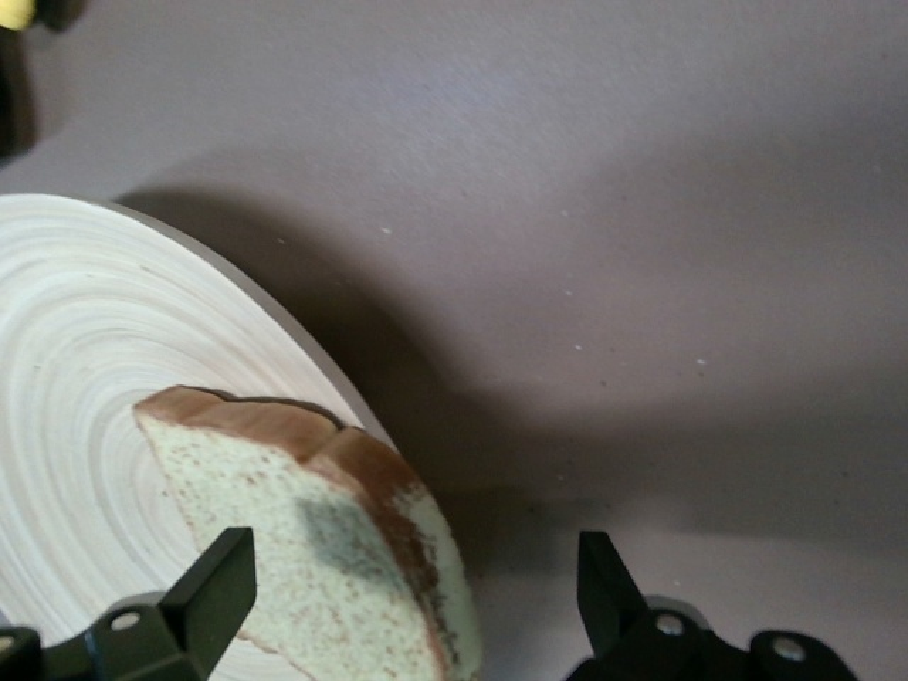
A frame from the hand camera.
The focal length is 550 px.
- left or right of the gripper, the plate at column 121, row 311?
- left
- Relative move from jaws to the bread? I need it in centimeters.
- left by 1.6 centimetres; down by 1.2 centimetres; back by 1.1 centimetres
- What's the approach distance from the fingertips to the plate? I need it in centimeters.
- 5.7 centimetres
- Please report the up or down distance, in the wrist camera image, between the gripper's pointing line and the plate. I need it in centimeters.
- up by 6.6 centimetres
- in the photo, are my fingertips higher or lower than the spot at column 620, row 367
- lower
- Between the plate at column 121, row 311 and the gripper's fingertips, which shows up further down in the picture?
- the gripper's fingertips
